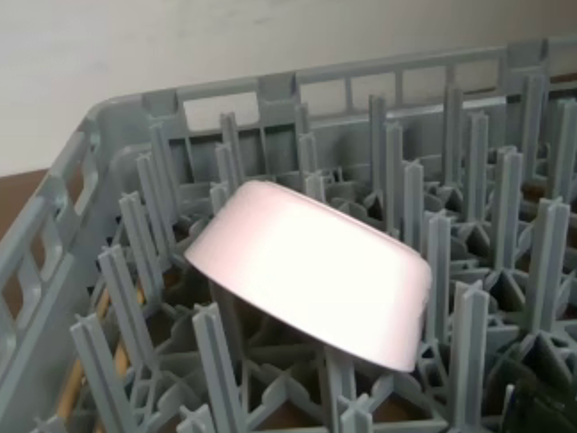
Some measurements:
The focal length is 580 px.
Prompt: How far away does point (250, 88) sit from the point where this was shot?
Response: 46.9cm

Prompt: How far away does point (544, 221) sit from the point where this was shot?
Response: 29.2cm

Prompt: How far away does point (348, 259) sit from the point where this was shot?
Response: 24.6cm

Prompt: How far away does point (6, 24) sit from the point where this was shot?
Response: 53.0cm

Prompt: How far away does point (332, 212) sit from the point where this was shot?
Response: 25.4cm

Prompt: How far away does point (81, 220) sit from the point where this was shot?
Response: 37.9cm

